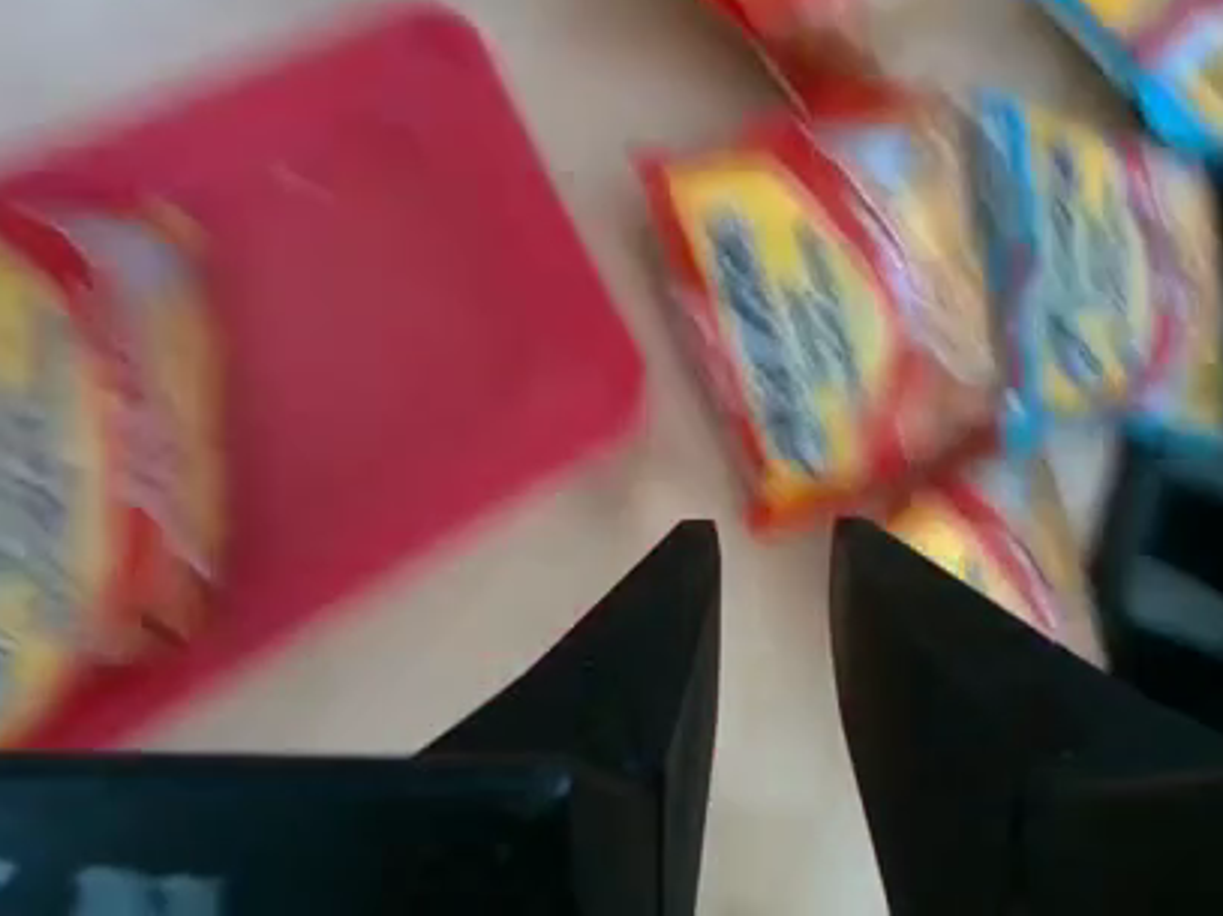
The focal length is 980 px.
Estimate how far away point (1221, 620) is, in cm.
45.2
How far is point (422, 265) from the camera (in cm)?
30.2
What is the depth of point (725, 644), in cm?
35.0
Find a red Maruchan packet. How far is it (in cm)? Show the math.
Position in the image: (812, 220)
Endpoints: (795, 118), (887, 488)
Size in pixels = √((887 - 795)² + (488 - 118)²) = 381 px
Real size ≈ 13.0 cm
Depth = focal length · real size / size in pixels = 980 · 13.0 / 381 = 33.4 cm
